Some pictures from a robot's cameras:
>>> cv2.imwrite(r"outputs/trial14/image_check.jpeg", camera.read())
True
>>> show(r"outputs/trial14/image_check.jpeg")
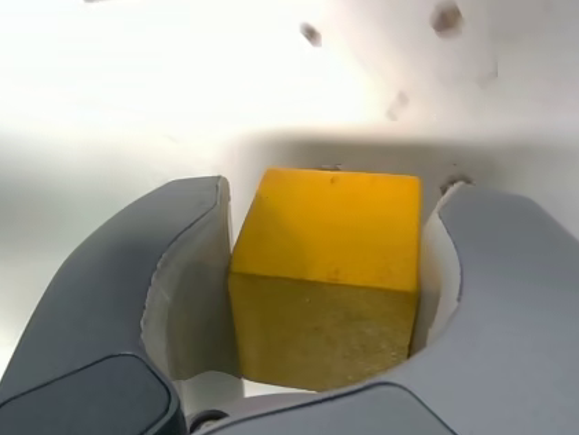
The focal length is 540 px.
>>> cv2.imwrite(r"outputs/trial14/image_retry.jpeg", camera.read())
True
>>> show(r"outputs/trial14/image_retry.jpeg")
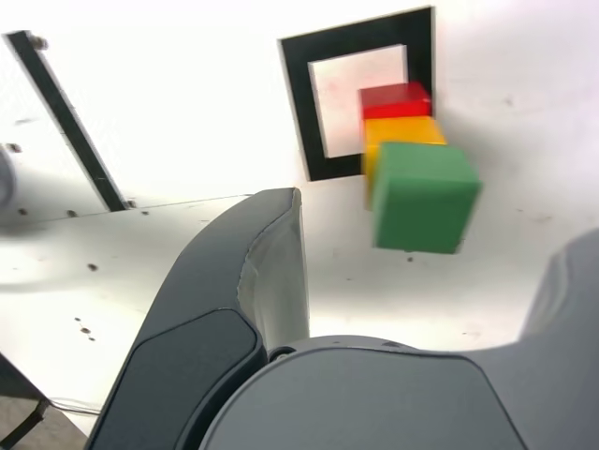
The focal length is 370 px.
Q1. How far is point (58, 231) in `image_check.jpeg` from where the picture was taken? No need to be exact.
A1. roughly 23 cm

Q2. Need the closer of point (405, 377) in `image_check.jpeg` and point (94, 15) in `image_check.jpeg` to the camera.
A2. point (405, 377) in `image_check.jpeg`

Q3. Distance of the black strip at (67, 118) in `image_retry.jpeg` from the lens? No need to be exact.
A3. roughly 29 cm

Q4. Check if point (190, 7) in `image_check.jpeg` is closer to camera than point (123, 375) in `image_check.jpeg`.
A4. nope

